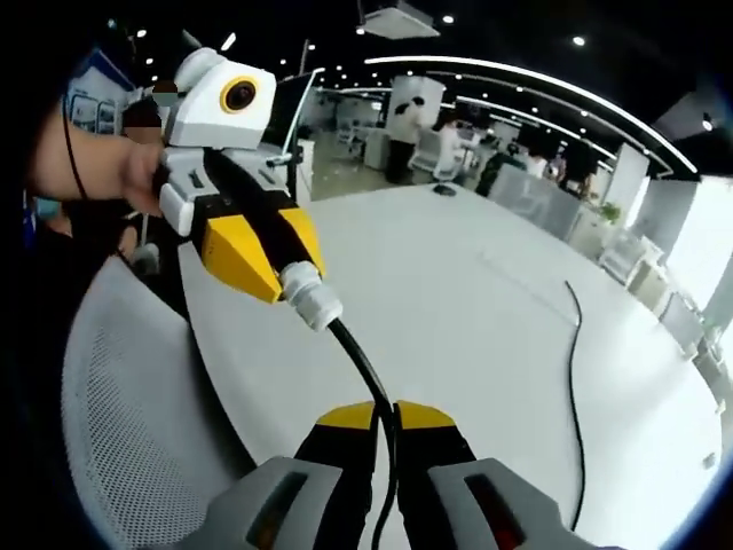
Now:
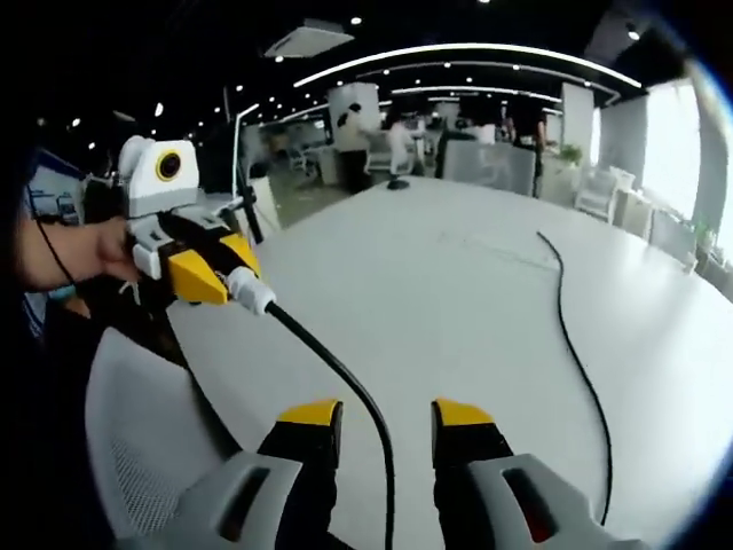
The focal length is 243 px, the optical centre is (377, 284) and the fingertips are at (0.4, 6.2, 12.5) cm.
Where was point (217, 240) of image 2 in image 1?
[275, 210]
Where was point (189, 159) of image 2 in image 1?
[266, 96]
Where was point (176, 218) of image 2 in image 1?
[227, 162]
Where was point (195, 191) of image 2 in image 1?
[259, 136]
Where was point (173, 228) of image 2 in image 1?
[220, 175]
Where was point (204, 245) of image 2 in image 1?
[258, 215]
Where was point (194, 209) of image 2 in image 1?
[251, 156]
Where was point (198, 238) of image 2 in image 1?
[252, 202]
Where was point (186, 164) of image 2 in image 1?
[260, 100]
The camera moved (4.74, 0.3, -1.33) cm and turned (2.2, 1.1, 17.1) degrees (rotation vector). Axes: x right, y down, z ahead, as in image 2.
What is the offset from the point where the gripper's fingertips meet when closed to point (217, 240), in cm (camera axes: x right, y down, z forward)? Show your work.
In image 1: (275, 210)
Lens distortion: too large to triangulate
Estimated depth ≈ 14.8 cm
Right of the camera ≈ -11.8 cm
Down from the camera ≈ -3.3 cm
Offset = (right, down, depth) − fingertips = (-11.8, -3.3, 14.8) − (0.4, 6.2, 12.5) = (-12.2, -9.5, 2.3) cm
Between the fingers? no
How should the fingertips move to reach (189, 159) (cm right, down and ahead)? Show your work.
In image 1: (266, 96)
Lens distortion: too large to triangulate
Estimated depth ≈ 15.0 cm
Right of the camera ≈ -17.2 cm
Down from the camera ≈ -11.5 cm
Offset = (right, down, depth) − fingertips = (-17.2, -11.5, 15.0) − (0.4, 6.2, 12.5) = (-17.6, -17.7, 2.5) cm
Between the fingers? no
